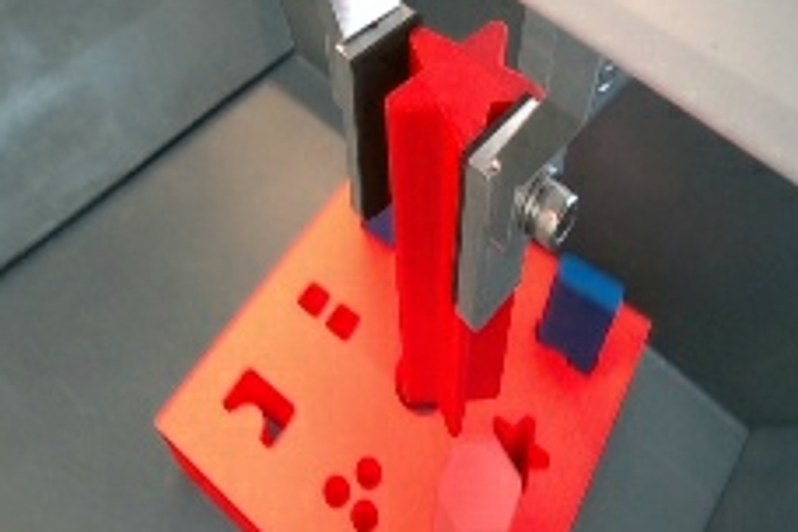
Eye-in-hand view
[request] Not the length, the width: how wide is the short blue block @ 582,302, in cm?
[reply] Around 3.6 cm
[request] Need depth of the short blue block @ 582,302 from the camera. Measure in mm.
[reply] Around 320 mm
